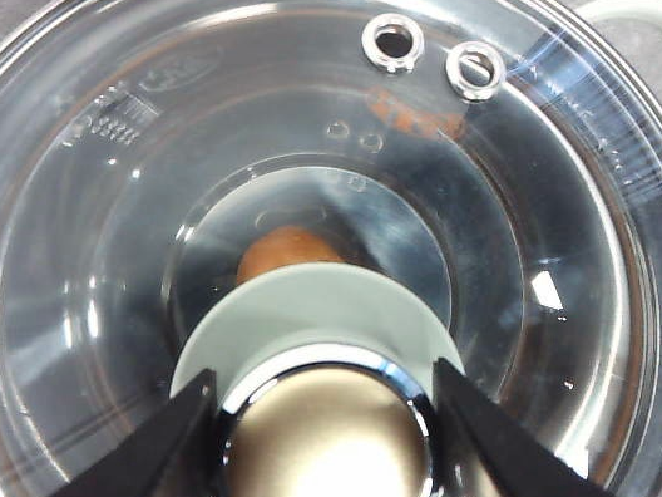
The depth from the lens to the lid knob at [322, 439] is 8.5 centimetres.
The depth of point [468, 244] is 25.3 centimetres.
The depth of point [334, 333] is 10.0 centimetres.
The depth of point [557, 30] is 15.6 centimetres.
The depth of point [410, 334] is 11.4 centimetres.
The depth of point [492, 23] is 15.9 centimetres.
